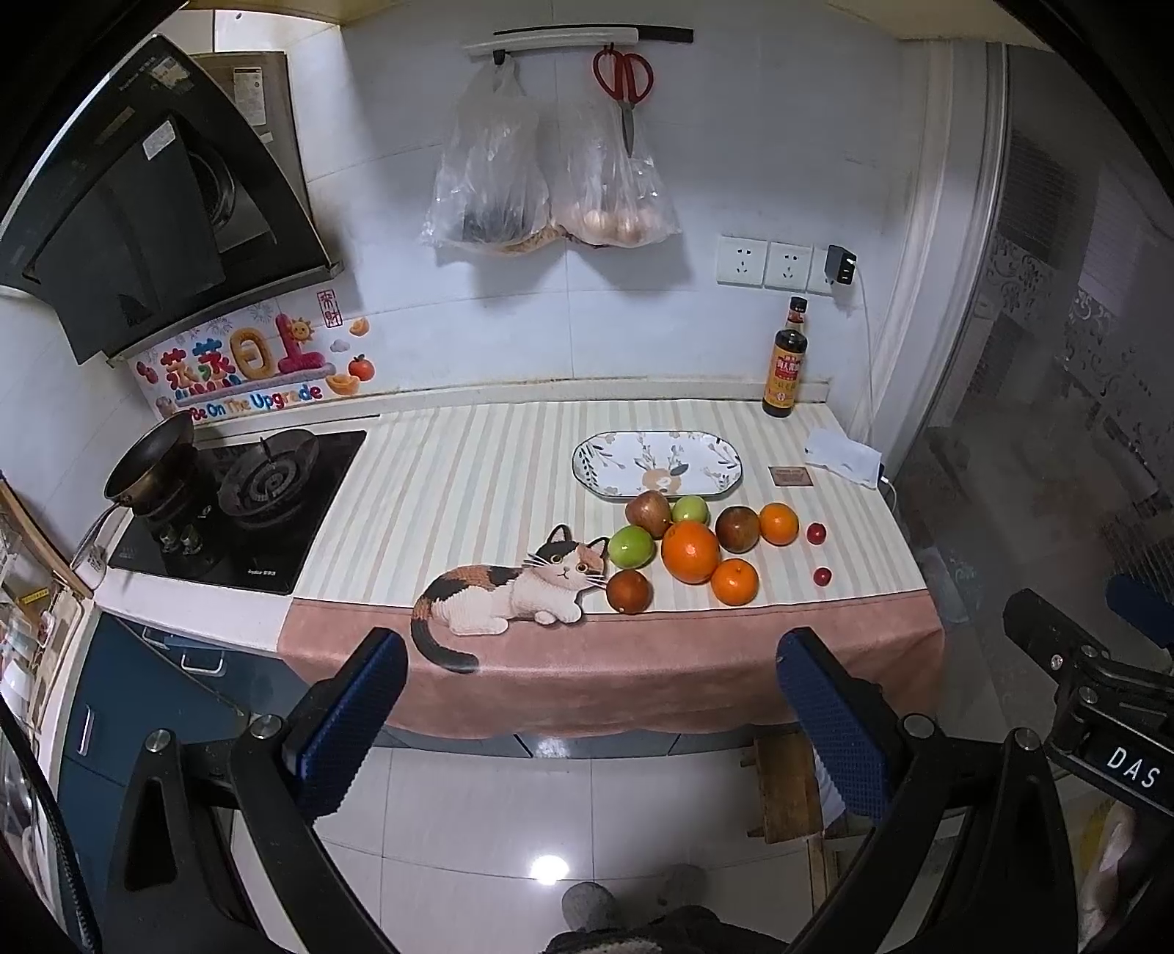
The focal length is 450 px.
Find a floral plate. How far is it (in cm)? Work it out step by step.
Pixel: (617, 465)
Opposite edges: (572, 466), (741, 462)
Size in pixels = √((741 - 572)² + (466 - 462)²) = 169 px
True size ≈ 27.6 cm
Depth = focal length · true size / size in pixels = 450 · 27.6 / 169 = 73.5 cm
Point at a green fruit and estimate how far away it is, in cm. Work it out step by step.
Pixel: (633, 548)
Opposite edges: (609, 558), (651, 537)
Size in pixels = √((651 - 609)² + (558 - 537)²) = 47 px
True size ≈ 6.3 cm
Depth = focal length · true size / size in pixels = 450 · 6.3 / 47 = 60.3 cm
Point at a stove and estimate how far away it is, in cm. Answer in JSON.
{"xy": [242, 521], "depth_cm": 65.8}
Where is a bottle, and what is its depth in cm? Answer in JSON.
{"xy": [789, 352], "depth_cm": 73.0}
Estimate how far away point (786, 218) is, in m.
0.60
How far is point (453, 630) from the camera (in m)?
0.54
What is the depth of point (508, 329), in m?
0.78
